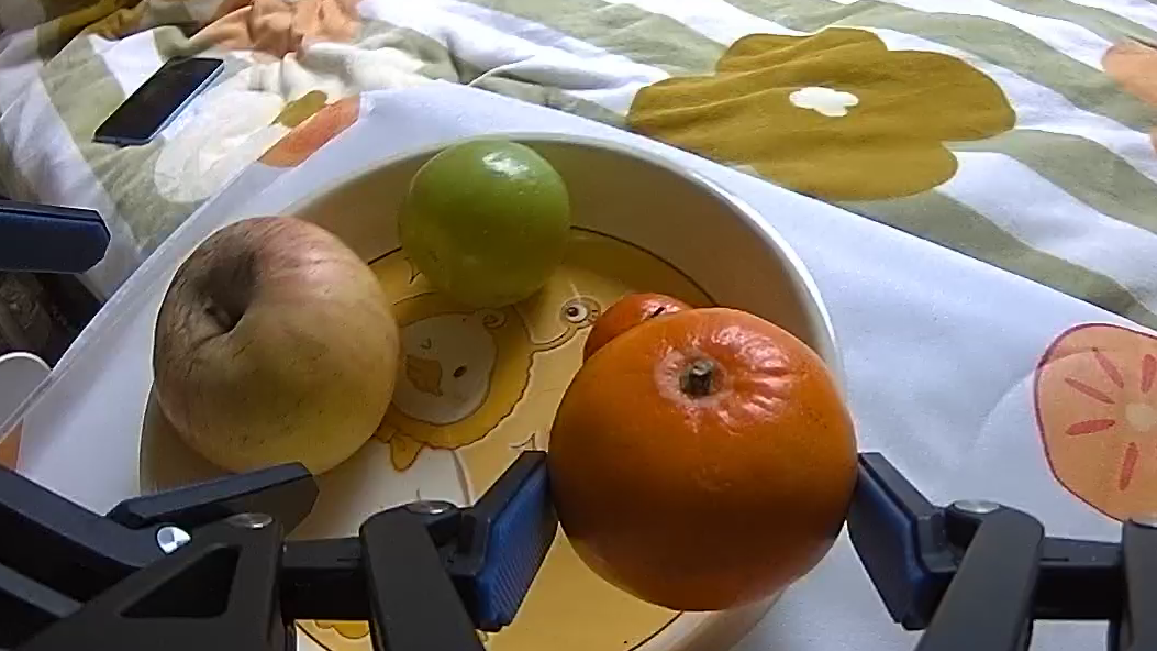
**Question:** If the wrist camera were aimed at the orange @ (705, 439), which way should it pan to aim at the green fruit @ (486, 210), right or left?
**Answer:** Left

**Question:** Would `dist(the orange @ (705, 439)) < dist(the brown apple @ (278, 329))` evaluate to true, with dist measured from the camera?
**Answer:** Yes

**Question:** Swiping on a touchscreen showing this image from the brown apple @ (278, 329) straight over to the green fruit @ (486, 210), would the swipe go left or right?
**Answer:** Right

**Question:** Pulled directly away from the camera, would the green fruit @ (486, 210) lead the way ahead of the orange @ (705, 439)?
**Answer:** Yes

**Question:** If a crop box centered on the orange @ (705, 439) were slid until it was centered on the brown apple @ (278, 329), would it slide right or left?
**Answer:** Left

